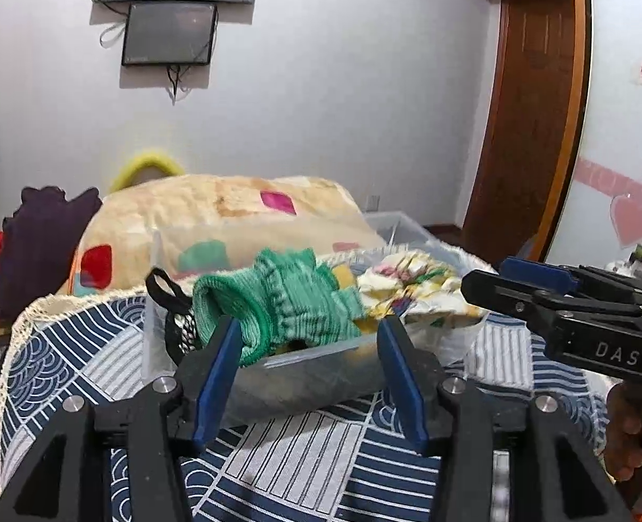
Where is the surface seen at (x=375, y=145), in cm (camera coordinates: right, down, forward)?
(32.1, -67.2, 180.2)

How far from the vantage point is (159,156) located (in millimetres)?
1300

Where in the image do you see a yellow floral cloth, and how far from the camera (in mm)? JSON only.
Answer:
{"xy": [415, 285], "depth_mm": 212}

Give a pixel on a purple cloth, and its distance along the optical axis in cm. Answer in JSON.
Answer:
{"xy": [41, 249], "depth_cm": 46.7}

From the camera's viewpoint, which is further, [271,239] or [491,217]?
[491,217]

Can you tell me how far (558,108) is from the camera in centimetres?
144.9

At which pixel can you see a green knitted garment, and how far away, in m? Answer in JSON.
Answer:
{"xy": [278, 307], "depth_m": 0.177}

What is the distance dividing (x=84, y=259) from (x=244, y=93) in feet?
3.77

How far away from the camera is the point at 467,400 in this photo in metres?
0.07

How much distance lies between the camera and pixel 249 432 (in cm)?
19.7

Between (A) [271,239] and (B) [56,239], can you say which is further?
(B) [56,239]

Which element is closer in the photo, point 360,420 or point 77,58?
point 360,420

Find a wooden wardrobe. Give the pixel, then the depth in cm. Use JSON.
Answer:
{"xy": [532, 110], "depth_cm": 163.4}

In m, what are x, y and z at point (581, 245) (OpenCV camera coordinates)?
(1.087, -0.042, 1.026)

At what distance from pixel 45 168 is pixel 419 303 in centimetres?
165.2

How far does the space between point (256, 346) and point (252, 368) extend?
15mm

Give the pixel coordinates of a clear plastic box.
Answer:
[310,368]

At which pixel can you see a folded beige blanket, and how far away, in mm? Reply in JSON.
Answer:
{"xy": [227, 228], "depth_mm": 292}

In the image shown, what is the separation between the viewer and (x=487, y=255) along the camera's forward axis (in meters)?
2.19

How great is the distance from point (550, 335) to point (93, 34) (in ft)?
5.43

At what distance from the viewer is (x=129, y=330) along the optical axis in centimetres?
25.6

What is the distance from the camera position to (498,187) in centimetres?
202.4

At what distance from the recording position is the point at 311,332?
0.576 feet
